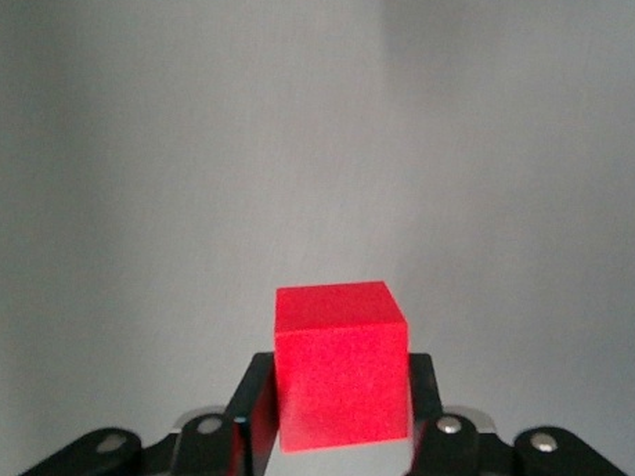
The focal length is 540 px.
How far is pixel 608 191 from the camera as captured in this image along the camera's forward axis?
0.275 m

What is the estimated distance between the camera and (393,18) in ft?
0.848

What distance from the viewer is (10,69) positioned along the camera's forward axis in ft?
0.975

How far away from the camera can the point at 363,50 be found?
266 millimetres

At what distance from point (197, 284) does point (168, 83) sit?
0.118 metres

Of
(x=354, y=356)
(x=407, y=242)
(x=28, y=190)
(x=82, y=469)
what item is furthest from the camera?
(x=28, y=190)

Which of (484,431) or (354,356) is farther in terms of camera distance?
(354,356)

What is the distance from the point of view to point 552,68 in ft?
0.840

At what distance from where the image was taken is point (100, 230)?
32.6 cm

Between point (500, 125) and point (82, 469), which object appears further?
point (500, 125)

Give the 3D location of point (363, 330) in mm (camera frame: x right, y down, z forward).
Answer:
(12, 24, 144)

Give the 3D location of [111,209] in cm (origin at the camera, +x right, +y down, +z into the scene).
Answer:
(-11.8, -1.7, 32.0)

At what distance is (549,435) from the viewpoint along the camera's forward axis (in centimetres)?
10.8

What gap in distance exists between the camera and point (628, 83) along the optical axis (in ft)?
0.830

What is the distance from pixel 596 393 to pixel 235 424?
28.0cm

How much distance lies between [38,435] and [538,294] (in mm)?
347

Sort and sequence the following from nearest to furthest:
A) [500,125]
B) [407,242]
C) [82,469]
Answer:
[82,469] → [500,125] → [407,242]

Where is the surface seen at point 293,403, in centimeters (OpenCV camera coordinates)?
(-0.6, 4.5, 14.9)

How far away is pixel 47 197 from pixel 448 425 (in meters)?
0.284

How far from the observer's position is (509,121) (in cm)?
26.9

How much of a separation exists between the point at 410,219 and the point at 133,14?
0.181 m

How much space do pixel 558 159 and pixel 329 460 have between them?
0.245 meters

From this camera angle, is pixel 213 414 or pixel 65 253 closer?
pixel 213 414
